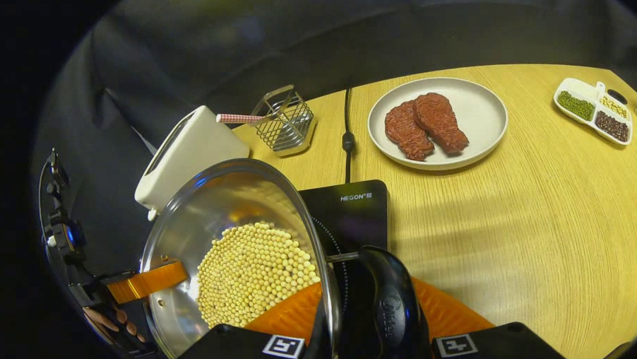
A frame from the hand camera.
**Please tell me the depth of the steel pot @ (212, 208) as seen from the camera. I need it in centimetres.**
24.3

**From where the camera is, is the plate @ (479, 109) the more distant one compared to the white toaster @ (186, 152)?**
no

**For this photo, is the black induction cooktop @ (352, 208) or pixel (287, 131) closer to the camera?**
black induction cooktop @ (352, 208)

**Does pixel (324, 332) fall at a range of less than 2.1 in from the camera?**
no

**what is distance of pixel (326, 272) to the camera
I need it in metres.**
0.103

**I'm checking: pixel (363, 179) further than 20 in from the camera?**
no

